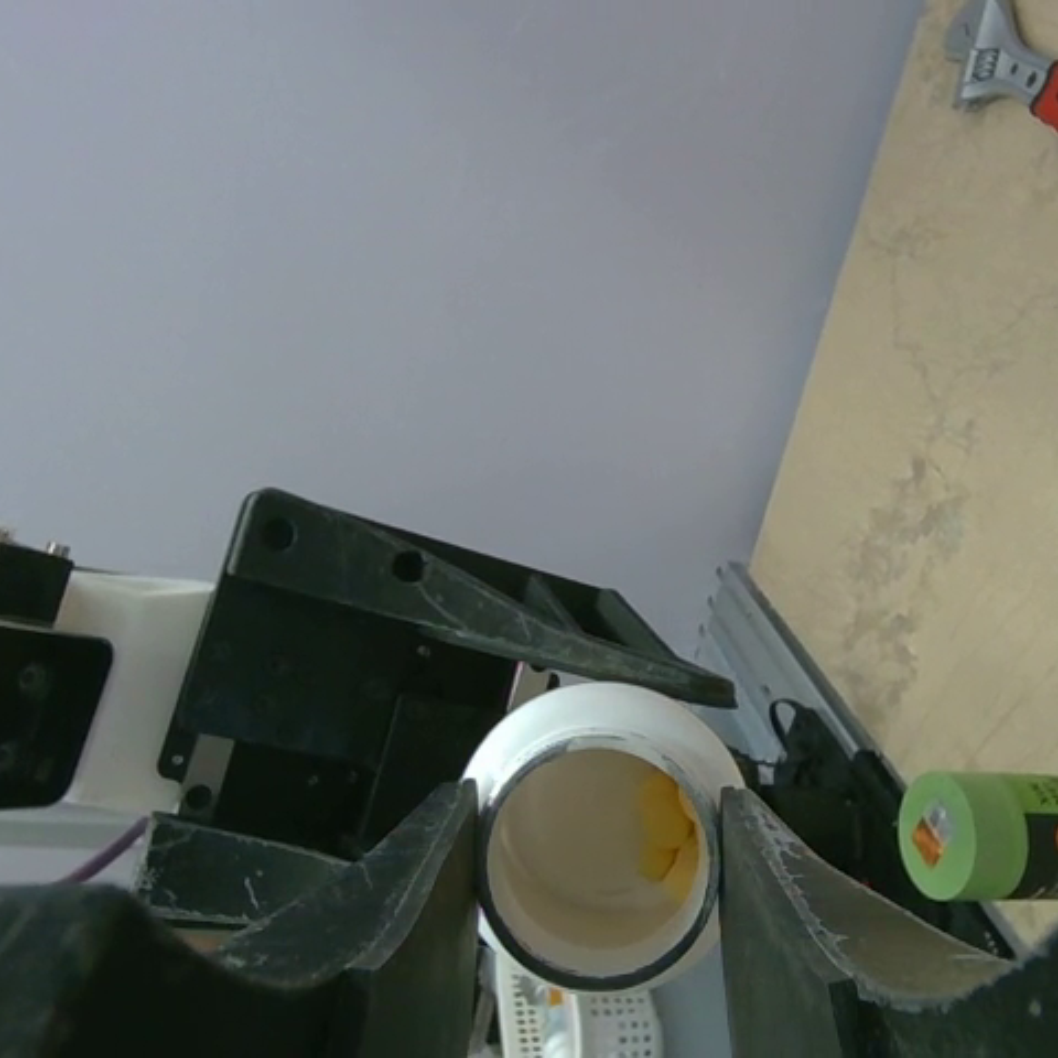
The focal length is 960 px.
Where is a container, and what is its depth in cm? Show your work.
Location: (1003, 836)
Edges: (1044, 776), (1044, 898)
Size in the image = 898 - 776 = 122 px
True size ≈ 4.6 cm
Distance from the camera = focal length · true size / size in the image = 960 · 4.6 / 122 = 36.2 cm
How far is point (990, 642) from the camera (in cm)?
51.7
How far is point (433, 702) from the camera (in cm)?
25.2
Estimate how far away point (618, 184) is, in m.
0.684
